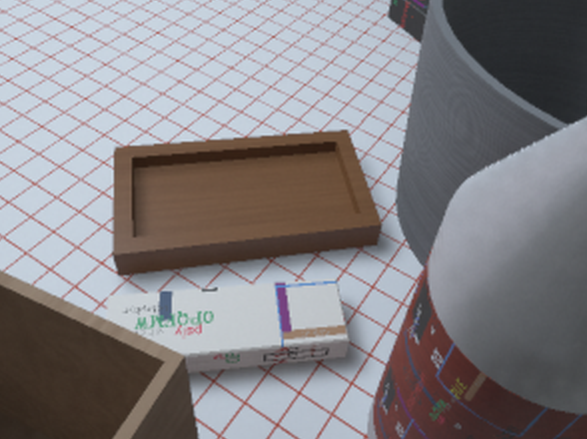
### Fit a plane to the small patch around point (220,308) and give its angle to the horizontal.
Approximately 0°.

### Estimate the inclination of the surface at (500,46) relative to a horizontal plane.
Approximately 86°.

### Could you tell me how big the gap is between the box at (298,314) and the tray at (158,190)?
Approximately 2.0 cm.

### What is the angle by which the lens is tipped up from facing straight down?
Approximately 40°.

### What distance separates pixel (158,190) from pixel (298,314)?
Approximately 10.2 cm.

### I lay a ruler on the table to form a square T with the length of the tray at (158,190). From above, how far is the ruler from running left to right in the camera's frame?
Approximately 76°.

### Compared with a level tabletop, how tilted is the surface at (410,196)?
Approximately 86°.

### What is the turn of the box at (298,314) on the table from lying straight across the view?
Approximately 7°.

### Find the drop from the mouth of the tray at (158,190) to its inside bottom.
Approximately 0.8 cm.

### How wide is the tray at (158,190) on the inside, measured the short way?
Approximately 5.2 cm.

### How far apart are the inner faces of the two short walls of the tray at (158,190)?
Approximately 10.8 cm.

